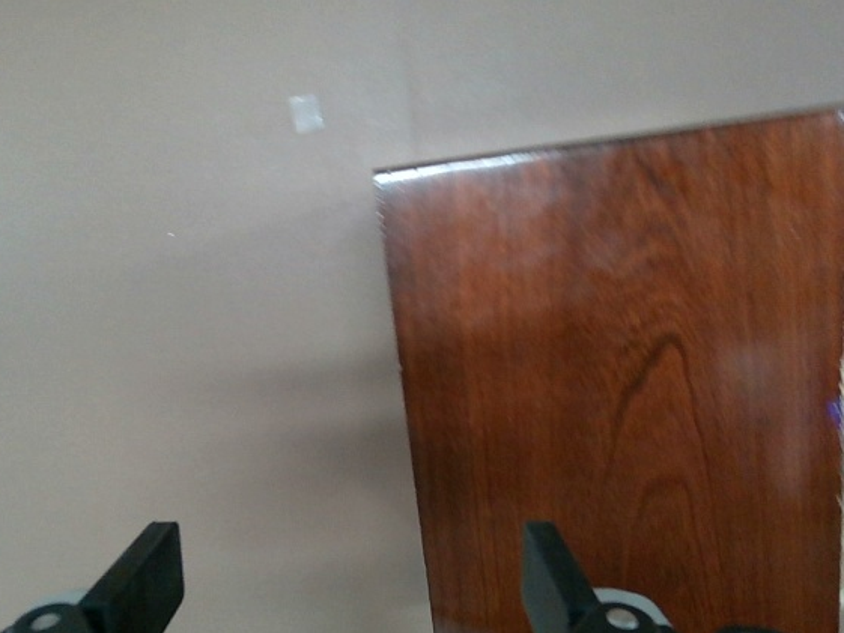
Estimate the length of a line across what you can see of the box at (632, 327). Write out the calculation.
Actual size ≈ 29.8 cm
Endpoints: (608, 141), (670, 617)
Size in the image = √((670 − 608)² + (617 − 141)²) = 480 px
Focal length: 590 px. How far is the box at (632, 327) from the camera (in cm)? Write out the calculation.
Depth = focal length × actual size / size in the image = 590 × 29.8 / 480 = 36.6 cm
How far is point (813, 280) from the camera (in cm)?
32.5
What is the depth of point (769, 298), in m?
0.328
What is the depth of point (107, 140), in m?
0.522
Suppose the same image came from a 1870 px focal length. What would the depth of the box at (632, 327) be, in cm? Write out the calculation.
Depth = focal length × actual size / size in the image = 1870 × 29.8 / 480 = 116.1 cm
